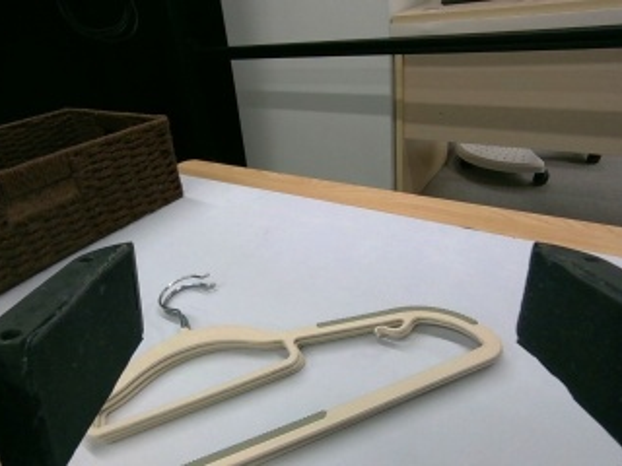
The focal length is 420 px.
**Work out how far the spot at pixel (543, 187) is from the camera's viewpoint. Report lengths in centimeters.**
178.3

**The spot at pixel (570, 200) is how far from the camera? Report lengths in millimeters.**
1666

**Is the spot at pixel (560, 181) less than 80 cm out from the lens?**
No

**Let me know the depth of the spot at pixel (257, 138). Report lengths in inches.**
72.9

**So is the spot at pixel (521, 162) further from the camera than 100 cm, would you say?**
Yes

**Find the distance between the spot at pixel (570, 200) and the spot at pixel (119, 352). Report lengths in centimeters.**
189.8

